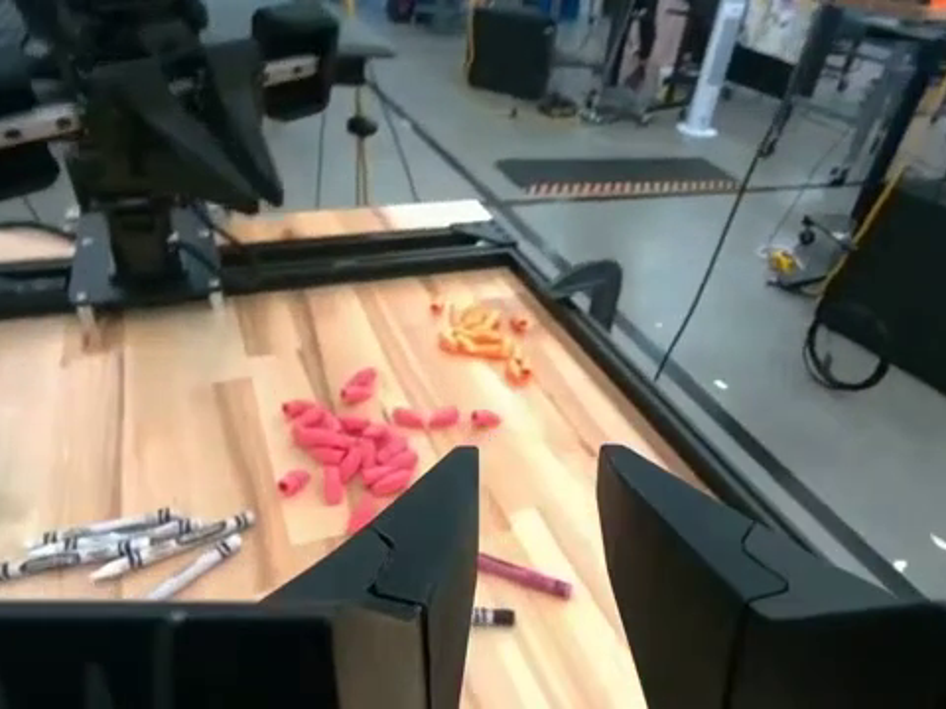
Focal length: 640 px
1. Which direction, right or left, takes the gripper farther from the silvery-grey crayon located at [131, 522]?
right
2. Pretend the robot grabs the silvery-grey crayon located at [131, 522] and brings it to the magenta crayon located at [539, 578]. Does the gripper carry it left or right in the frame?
right
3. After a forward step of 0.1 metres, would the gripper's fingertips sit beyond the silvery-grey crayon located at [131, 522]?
no
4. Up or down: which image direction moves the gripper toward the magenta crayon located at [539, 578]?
down
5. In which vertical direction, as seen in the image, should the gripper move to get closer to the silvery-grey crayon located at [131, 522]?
down
